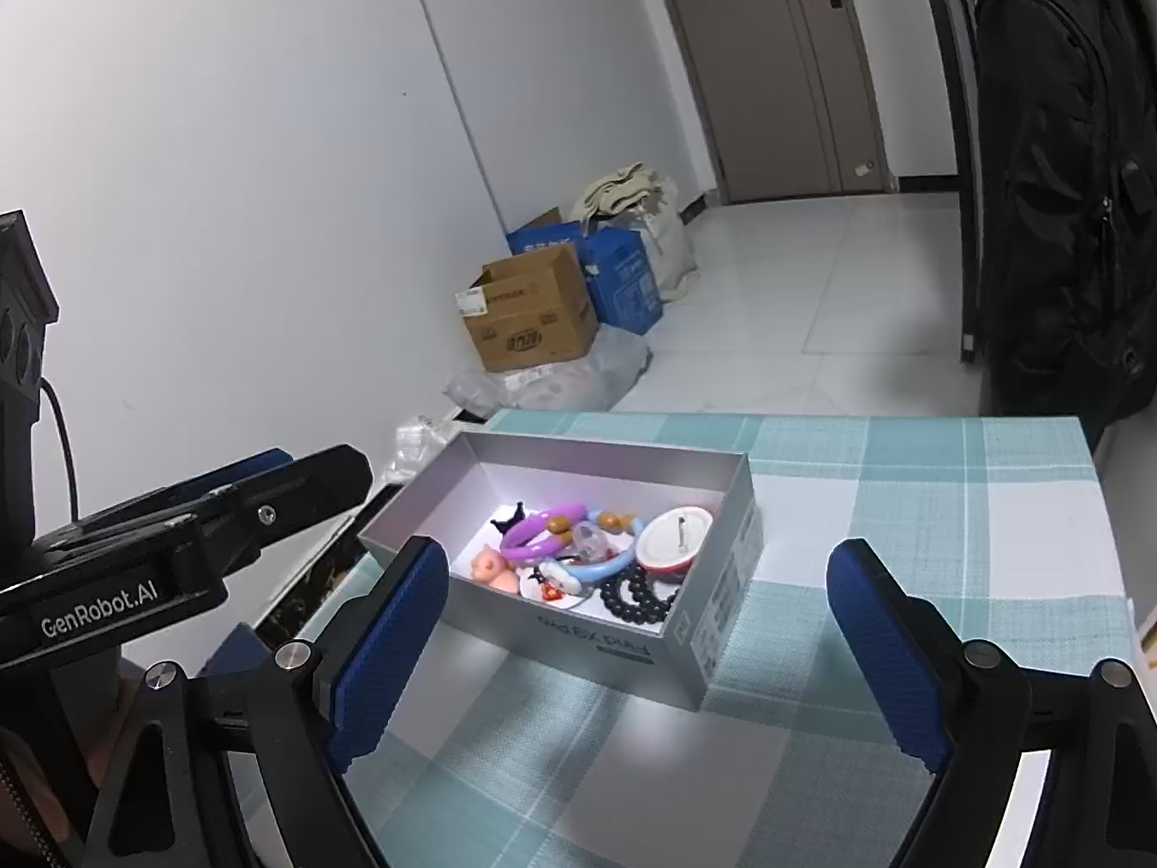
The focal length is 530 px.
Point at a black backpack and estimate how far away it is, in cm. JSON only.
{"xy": [1076, 299], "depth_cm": 29.7}
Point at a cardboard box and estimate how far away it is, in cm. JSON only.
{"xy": [528, 310], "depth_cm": 112.5}
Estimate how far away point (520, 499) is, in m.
0.320
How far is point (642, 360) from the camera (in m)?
1.280
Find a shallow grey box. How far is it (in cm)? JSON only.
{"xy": [480, 473], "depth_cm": 31.9}
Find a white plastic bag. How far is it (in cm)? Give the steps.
Pixel: (594, 380)
Opposite edges: (469, 411), (649, 353)
Size in the image = √((649 - 469)² + (411 - 353)²) = 189 px
Actual size ≈ 45.0 cm
Distance = focal length × actual size / size in the image = 530 × 45.0 / 189 = 126.2 cm
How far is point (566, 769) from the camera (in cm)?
17.5
